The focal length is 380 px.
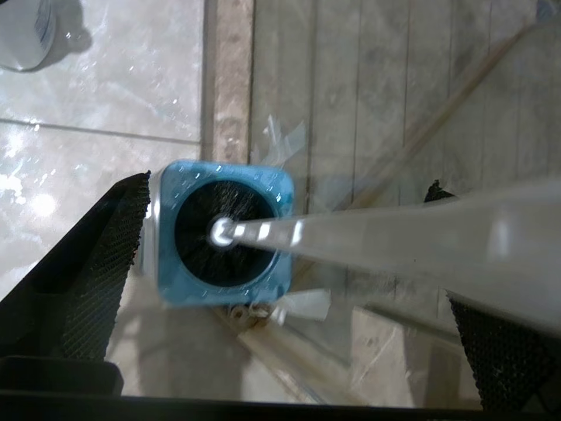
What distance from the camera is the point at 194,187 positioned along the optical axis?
24.9cm

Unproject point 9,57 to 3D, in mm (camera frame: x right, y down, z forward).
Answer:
(-240, -136, 309)

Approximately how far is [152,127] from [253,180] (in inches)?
7.45

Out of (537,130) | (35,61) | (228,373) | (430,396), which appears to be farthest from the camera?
(537,130)

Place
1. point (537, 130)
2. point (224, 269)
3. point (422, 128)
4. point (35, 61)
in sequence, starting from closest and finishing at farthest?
1. point (224, 269)
2. point (35, 61)
3. point (422, 128)
4. point (537, 130)

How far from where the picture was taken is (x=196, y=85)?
1.370ft

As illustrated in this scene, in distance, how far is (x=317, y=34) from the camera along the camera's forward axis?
0.465 meters

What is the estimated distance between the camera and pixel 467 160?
1.946 ft

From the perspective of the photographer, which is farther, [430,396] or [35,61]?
[35,61]

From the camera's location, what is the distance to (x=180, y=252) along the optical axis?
0.810ft

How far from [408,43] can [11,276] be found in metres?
0.563

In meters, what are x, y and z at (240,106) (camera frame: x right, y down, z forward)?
(-0.043, -0.110, 0.395)

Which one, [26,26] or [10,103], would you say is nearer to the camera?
[26,26]

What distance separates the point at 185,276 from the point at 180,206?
0.048 meters

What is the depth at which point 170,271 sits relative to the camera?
9.55 inches

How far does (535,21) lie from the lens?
0.670 meters

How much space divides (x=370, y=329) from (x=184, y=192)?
145mm

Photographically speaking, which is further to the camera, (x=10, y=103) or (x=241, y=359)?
(x=241, y=359)

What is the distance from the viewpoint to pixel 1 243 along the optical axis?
1.095 ft

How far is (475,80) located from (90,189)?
0.575 metres

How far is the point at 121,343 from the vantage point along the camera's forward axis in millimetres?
384

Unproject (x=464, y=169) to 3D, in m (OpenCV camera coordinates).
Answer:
(0.277, -0.063, 0.590)

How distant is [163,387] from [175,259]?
23.6 centimetres
